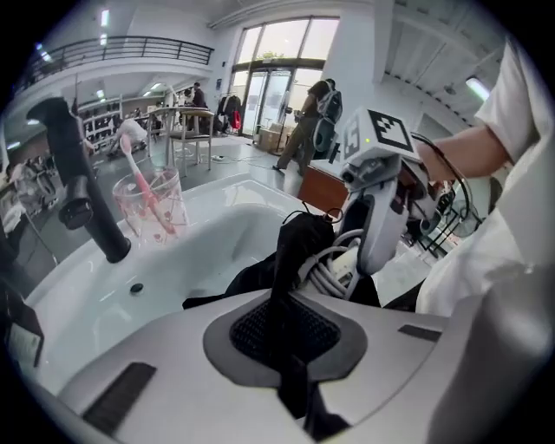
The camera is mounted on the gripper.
How much farther from the viewer is the point at (x=166, y=148) than the point at (x=367, y=144)? Roughly 101.0 centimetres.
How much farther from the viewer is the point at (x=205, y=120) than the point at (x=247, y=200)? Roughly 259.9 centimetres.
How much farther from the viewer is the point at (x=183, y=172) than the point at (x=262, y=199)? Roughly 96.3 centimetres.
Can you tell how far the point at (x=225, y=113) is from the camera? Its depth is about 311.6 centimetres.
